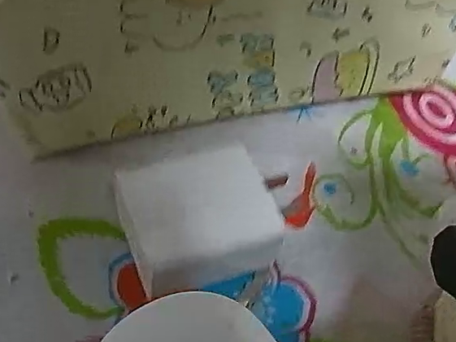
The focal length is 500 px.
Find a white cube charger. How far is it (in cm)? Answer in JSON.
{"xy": [201, 221], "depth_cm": 15.3}
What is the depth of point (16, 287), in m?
0.16
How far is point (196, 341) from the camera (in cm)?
11.1
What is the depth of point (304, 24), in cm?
15.7
